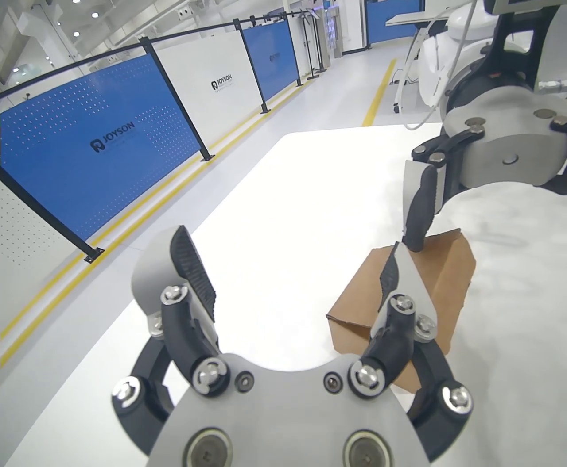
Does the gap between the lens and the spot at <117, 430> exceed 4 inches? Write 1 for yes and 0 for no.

1

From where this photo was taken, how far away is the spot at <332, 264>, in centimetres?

29.6 centimetres

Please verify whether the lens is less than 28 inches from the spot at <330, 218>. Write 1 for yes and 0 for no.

1

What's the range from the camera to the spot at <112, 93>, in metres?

1.507 metres

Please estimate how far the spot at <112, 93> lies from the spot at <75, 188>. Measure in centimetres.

76.8 centimetres

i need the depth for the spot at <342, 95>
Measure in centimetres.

283.7 centimetres

